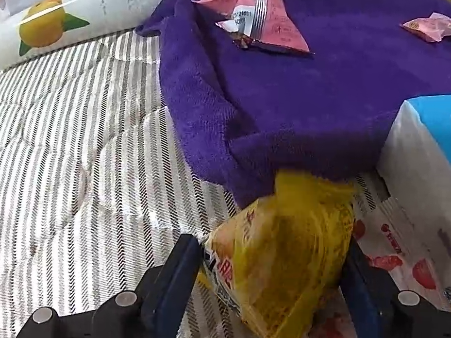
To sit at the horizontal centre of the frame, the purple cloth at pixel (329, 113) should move left.
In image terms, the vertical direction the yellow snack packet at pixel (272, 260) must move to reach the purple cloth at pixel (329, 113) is up.
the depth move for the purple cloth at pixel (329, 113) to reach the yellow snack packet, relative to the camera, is closer
